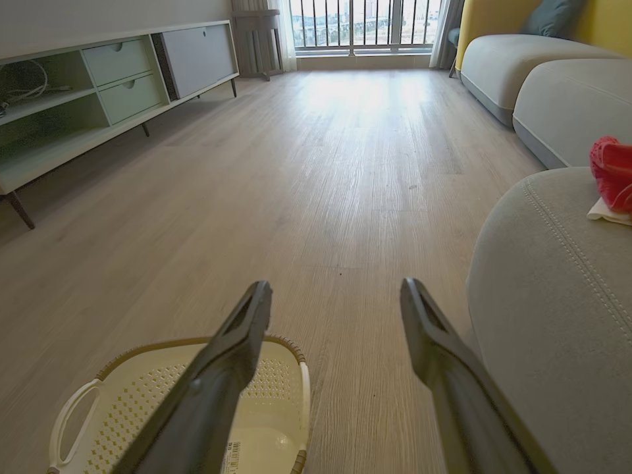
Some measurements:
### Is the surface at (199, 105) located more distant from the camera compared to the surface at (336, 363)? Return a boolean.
True

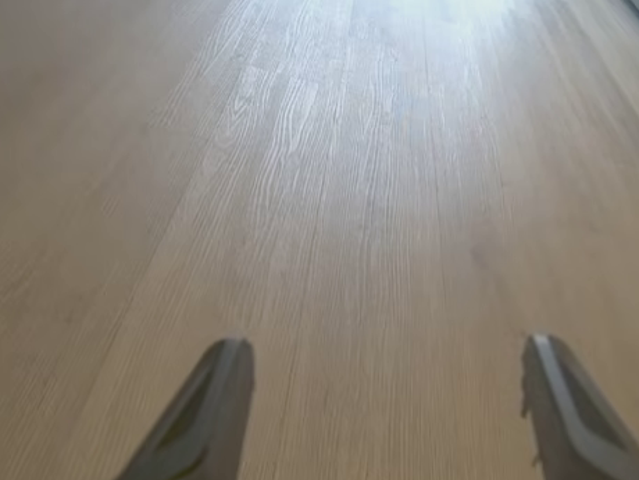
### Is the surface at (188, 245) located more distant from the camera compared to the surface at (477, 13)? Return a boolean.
False

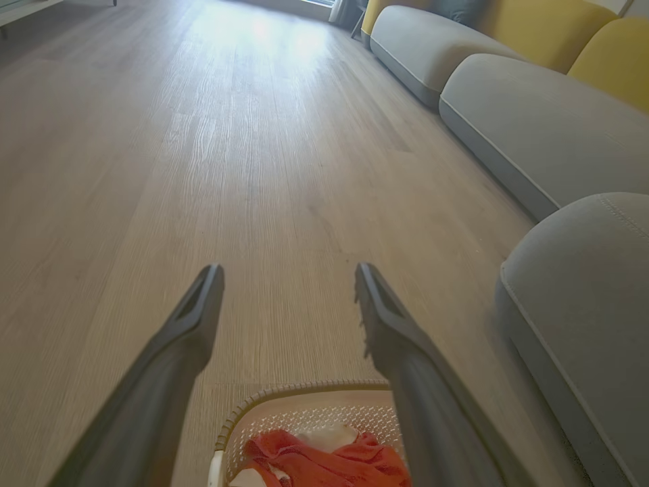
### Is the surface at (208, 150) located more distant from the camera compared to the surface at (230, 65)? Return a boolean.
False

